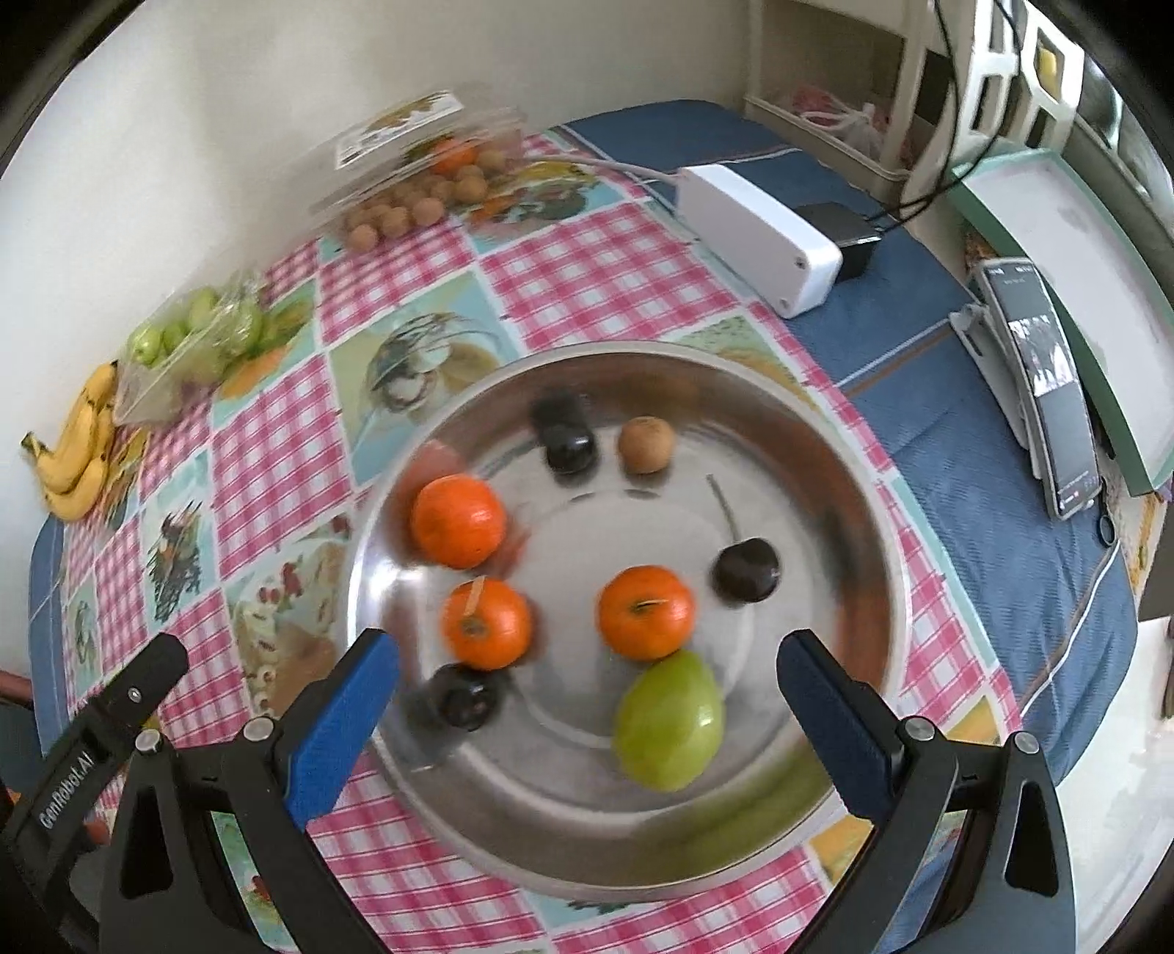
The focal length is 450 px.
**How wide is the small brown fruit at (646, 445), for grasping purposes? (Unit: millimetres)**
25 millimetres, roughly.

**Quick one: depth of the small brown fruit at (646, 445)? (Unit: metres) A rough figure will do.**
Roughly 0.19 metres from the viewpoint.

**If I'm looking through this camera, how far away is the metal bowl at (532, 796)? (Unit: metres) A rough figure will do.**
About 0.16 metres from the camera.

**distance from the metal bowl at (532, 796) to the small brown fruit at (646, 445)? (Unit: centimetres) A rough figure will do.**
It's about 16 centimetres.

